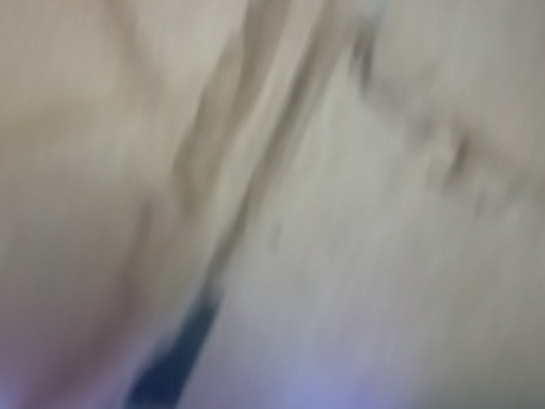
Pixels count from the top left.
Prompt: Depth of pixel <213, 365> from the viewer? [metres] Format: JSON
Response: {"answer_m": 0.073}

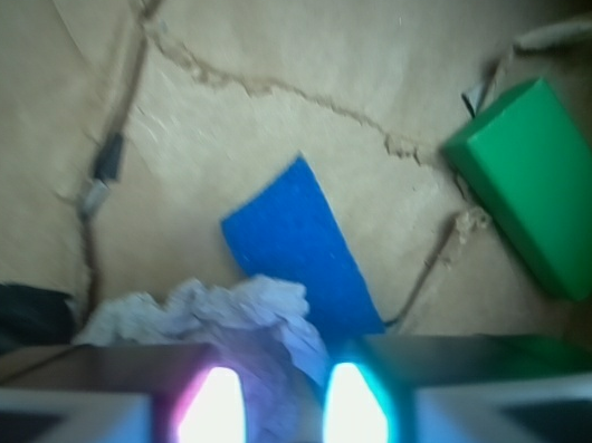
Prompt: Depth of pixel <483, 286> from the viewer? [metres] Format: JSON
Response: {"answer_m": 0.125}

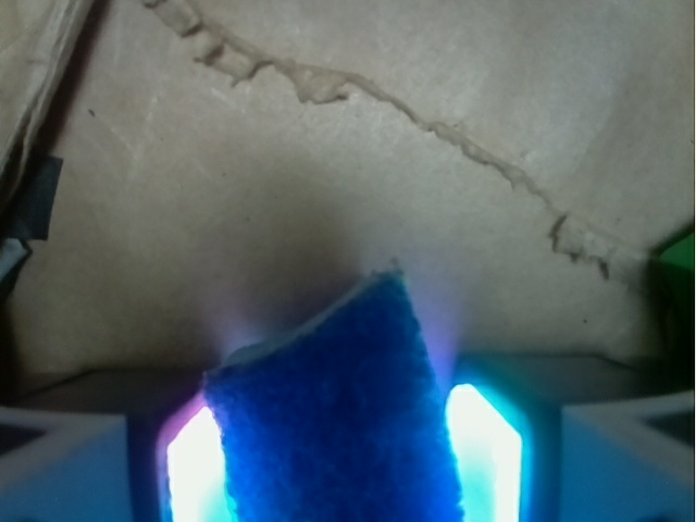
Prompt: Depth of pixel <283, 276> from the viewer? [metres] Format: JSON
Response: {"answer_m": 0.061}

